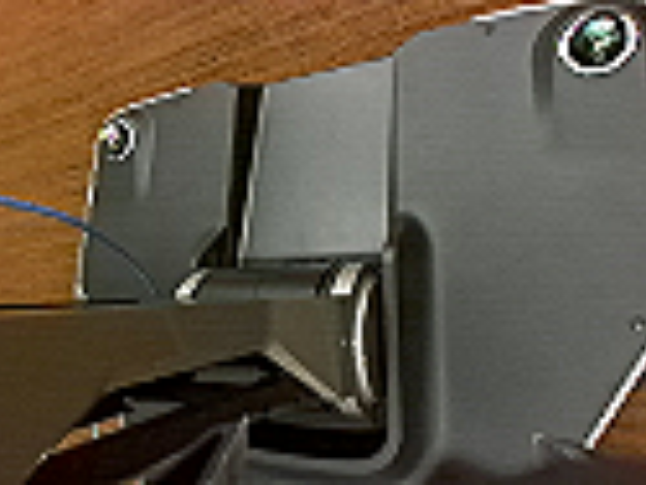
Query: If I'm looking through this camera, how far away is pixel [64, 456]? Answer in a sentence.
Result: The depth is 0.182 m.
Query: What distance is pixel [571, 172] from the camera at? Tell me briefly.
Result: About 0.399 m from the camera.
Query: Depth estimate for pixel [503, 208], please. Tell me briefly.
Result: Maybe 0.412 m.
